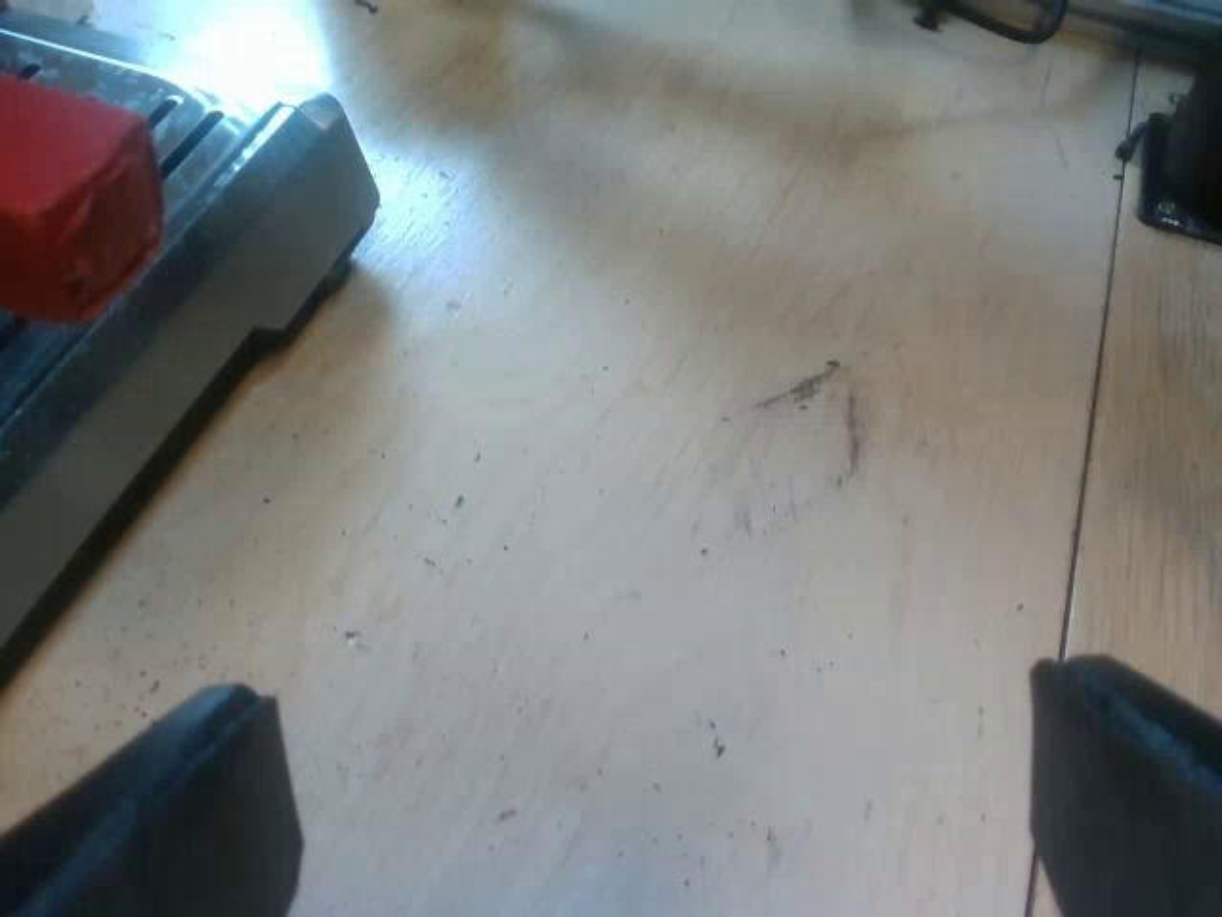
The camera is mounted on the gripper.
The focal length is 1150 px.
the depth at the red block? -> 120 mm from the camera.
